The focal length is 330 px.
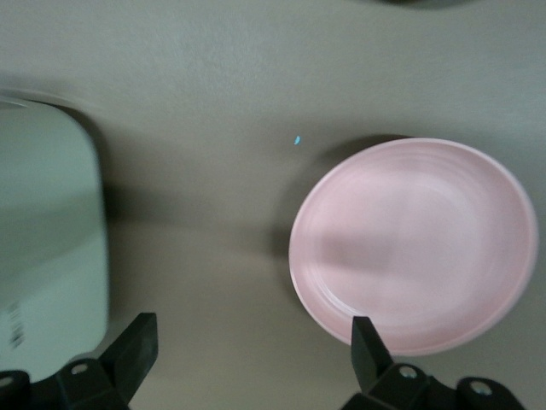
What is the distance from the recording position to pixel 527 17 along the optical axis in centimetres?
23.5

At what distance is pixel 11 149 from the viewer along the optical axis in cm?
20.1

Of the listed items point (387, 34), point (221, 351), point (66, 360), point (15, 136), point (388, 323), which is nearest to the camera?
point (15, 136)

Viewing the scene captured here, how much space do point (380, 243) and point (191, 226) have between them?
0.172 m

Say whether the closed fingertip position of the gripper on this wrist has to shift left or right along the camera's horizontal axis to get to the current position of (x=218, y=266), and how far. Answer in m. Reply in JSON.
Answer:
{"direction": "left", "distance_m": 0.044}

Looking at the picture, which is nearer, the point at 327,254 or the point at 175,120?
the point at 175,120

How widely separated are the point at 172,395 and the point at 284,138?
315 mm

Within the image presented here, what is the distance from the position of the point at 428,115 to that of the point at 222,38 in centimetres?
17.2

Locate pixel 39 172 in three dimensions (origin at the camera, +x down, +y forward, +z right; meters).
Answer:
(-0.024, 0.216, -0.156)

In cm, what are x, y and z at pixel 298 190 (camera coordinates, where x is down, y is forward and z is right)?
(-1.6, 28.8, 2.0)

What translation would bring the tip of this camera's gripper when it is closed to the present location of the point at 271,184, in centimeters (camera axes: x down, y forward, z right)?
(-8.3, 12.4, 0.7)

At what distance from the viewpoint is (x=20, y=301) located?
0.680ft

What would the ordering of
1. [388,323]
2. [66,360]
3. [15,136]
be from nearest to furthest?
[15,136] < [66,360] < [388,323]

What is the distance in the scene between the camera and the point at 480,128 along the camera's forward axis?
0.857 feet

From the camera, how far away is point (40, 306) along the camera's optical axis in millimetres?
226

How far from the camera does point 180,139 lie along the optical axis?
28.0cm

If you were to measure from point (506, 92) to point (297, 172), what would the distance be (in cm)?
17.2

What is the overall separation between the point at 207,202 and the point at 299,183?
0.275 feet

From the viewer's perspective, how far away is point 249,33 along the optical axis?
251 mm

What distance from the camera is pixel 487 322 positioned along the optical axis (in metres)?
0.296

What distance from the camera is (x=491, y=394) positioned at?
0.305ft

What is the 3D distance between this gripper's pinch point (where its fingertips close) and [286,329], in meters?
0.182

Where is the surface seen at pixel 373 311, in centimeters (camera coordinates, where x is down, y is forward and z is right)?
(9.9, 31.7, 9.4)

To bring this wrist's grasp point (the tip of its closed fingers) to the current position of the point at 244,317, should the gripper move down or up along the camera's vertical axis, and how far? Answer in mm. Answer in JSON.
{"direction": "down", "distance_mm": 47}

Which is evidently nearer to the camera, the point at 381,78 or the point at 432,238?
the point at 381,78

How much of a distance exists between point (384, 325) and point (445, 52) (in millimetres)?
242

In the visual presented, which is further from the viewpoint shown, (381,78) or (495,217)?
(495,217)
